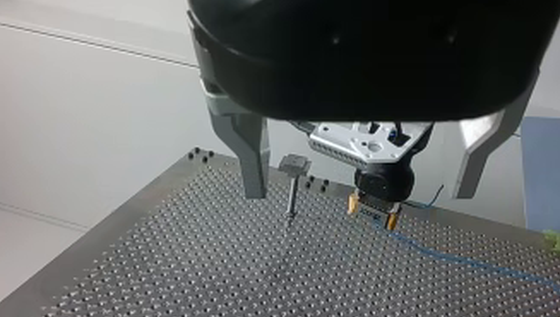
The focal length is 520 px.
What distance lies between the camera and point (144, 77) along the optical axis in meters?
1.592

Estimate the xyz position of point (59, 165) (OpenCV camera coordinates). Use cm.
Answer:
(-75.5, 2.4, 185.6)

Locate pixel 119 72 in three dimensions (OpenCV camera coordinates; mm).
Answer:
(-483, -258, 1616)

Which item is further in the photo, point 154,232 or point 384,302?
point 154,232

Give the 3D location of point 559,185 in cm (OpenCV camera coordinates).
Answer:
(60.3, 5.9, 108.7)

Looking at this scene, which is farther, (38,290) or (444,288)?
(444,288)

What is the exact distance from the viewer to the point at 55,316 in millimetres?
622

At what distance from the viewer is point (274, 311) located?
669 millimetres

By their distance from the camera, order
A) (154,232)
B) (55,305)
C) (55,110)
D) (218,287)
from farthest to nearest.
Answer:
(55,110) → (154,232) → (218,287) → (55,305)

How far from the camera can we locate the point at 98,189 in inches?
72.67

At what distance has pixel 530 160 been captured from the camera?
1.170 meters

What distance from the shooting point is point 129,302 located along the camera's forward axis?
657 mm

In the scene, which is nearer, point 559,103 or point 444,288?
point 444,288

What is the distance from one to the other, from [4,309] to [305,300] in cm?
35.6

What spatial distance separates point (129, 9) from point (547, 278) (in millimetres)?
1502

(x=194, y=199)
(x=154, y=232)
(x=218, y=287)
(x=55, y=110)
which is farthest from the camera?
(x=55, y=110)

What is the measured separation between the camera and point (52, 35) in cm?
164.2

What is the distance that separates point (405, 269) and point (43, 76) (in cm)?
139.0

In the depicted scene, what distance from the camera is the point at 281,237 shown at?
82.3 cm

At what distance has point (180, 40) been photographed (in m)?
1.684

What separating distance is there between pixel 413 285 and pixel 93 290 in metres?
0.433

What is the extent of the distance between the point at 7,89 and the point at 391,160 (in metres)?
1.632

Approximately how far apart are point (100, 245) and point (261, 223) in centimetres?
24.2
